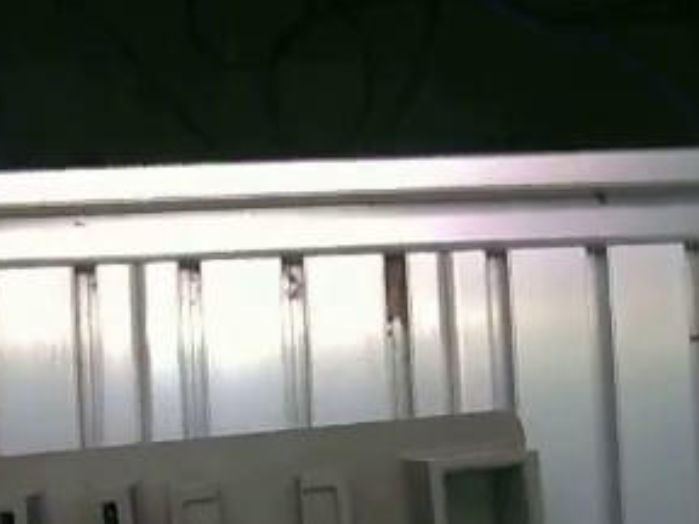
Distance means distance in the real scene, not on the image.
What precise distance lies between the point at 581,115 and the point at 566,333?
957 mm

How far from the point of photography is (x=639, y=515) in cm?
37.7

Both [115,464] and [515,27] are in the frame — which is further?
[515,27]

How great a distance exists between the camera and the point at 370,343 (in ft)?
1.224

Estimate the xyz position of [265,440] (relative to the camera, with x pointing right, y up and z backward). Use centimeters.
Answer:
(-3.1, -6.6, -35.3)

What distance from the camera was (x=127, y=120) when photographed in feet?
3.958

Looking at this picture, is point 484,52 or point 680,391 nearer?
point 680,391

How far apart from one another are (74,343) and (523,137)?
99.3 centimetres

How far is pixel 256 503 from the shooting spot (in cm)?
34.8

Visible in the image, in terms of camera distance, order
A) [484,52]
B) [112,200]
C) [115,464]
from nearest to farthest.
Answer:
[115,464]
[112,200]
[484,52]

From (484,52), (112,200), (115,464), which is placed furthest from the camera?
(484,52)

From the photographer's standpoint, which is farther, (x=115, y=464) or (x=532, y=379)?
(x=532, y=379)

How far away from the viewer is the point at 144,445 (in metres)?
0.347

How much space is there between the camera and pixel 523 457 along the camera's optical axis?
328 millimetres

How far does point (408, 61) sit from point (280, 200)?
928mm

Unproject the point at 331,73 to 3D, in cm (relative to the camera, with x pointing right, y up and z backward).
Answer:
(-2.6, 23.2, -125.6)

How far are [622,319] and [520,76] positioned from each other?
37.17 inches

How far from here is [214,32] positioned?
1.243 metres

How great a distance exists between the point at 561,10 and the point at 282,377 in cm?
105.9

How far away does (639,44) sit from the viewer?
4.358 ft

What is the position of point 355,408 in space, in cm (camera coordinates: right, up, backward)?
(0.2, -5.6, -36.7)

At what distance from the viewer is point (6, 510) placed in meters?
0.315

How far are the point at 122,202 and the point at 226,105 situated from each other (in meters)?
0.879
